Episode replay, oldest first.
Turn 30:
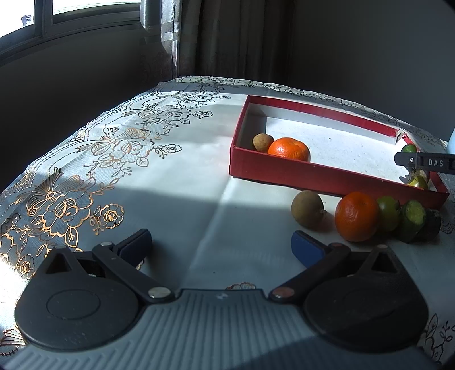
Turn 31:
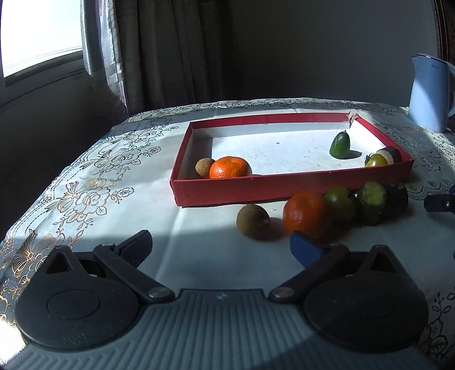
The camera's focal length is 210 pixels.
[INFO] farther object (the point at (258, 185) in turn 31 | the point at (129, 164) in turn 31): the point at (129, 164) in turn 31
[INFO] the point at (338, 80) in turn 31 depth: 42.4 in
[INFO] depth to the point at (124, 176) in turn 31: 11.7 in
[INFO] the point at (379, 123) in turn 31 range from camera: 16.1 in
